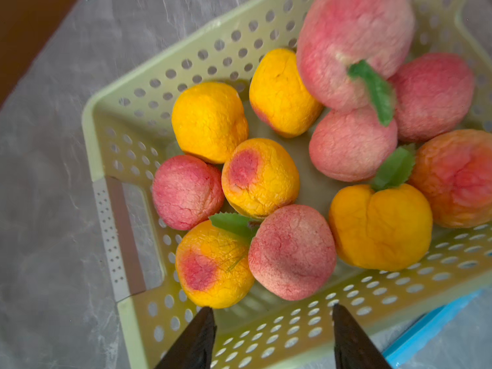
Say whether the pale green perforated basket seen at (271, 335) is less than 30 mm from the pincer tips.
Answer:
No
